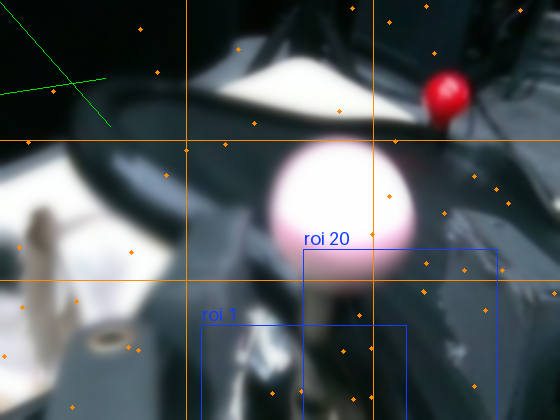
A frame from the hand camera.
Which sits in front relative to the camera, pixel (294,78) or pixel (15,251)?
pixel (15,251)
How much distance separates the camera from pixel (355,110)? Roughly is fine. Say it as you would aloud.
five hundred eighty-seven millimetres
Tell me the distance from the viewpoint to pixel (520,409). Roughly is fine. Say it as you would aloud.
seventy-four millimetres
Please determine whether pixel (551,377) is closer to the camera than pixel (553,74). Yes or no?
yes
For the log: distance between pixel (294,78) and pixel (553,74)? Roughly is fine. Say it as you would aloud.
one thousand six hundred forty-two millimetres
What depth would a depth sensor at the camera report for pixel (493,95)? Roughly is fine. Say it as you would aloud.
one thousand seven hundred eighty-seven millimetres
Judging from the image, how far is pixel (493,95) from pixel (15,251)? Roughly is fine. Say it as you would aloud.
one thousand eight hundred three millimetres
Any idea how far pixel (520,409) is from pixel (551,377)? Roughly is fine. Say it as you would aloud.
seven millimetres
